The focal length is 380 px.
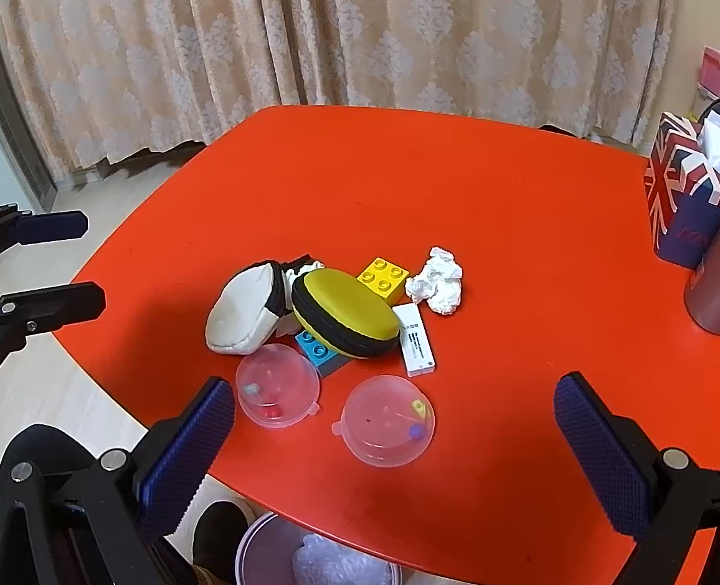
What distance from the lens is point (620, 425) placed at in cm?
7.3

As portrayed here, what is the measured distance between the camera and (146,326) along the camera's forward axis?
1.048 feet

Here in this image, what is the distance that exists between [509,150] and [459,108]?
2.719ft

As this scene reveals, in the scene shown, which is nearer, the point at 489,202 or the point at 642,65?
the point at 489,202

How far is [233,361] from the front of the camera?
286 mm

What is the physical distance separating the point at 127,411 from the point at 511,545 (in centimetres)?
29.5

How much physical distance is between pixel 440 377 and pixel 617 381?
0.438 ft

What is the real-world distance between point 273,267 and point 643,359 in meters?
0.294

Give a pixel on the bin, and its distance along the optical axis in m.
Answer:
(318,579), 0.497 m

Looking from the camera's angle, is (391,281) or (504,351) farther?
(391,281)

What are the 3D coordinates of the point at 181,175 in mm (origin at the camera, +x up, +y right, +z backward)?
(164, -263, -497)

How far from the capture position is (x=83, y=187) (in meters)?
1.670

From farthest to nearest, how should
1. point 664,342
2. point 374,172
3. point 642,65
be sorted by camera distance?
point 642,65 > point 374,172 > point 664,342

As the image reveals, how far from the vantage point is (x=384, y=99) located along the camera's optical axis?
1.164 metres

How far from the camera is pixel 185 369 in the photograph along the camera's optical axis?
286 millimetres

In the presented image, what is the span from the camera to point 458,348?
269mm

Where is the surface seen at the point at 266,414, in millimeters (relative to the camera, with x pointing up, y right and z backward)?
(-84, -65, -249)

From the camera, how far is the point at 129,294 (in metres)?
0.351
